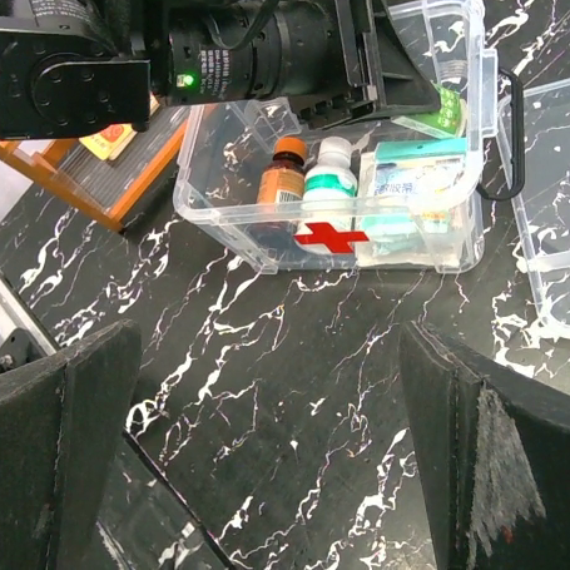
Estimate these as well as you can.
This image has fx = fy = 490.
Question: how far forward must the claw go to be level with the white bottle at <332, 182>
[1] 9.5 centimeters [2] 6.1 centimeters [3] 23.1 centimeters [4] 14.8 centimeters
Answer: [3]

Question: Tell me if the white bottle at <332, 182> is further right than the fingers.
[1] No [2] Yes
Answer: [2]

